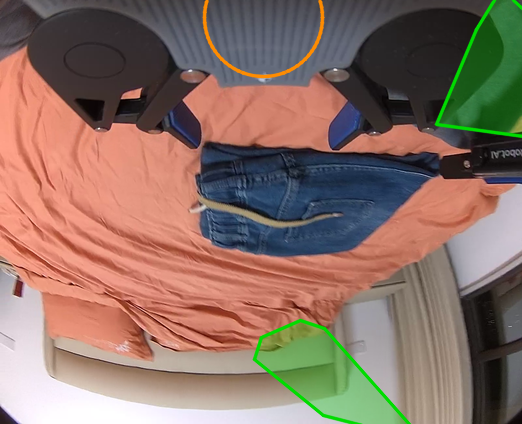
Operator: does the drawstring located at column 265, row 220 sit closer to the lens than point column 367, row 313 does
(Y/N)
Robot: Y
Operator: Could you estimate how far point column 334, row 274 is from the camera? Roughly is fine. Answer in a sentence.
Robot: Point column 334, row 274 appears at a camera distance of 65 centimeters.
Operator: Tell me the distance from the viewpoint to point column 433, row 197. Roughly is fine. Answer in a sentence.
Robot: The camera is separated from point column 433, row 197 by 38 centimeters.
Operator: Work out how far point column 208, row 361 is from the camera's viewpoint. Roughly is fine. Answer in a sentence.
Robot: The z-distance from the camera to point column 208, row 361 is 112 centimeters.
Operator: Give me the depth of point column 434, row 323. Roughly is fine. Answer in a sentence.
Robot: Looking through the camera, point column 434, row 323 is about 103 centimeters away.
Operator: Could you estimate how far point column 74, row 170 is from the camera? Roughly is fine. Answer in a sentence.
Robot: From the viewpoint of this photo, point column 74, row 170 is 29 centimeters away.
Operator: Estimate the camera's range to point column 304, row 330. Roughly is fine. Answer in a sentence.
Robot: The z-distance from the camera to point column 304, row 330 is 110 centimeters.
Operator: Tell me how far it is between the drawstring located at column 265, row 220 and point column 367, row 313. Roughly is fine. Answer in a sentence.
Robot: Point column 367, row 313 lies at a distance from the drawstring located at column 265, row 220 of about 165 centimeters.
